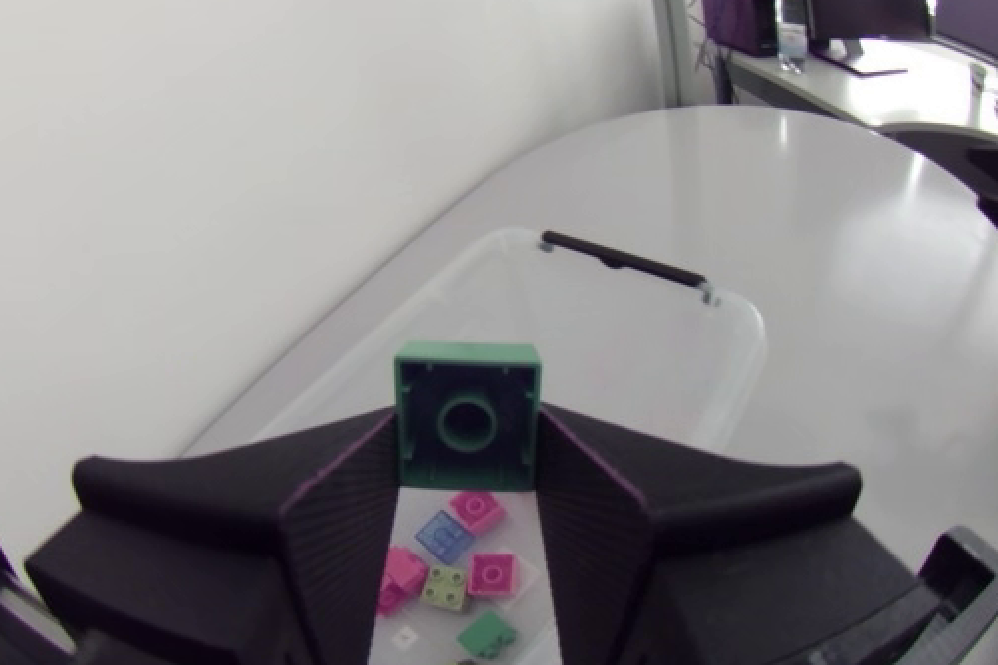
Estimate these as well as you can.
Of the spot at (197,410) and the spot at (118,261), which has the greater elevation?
It's the spot at (118,261).
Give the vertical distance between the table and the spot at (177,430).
Its height is 2.1cm.
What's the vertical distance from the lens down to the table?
It's 33.8cm up.
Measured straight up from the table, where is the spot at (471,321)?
It's 13.8cm up.
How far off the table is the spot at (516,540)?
Its height is 0.0cm.
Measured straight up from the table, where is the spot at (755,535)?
It's 28.5cm up.
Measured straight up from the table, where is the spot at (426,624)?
It's 0.0cm up.
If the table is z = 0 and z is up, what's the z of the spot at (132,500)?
Its height is 30.8cm.
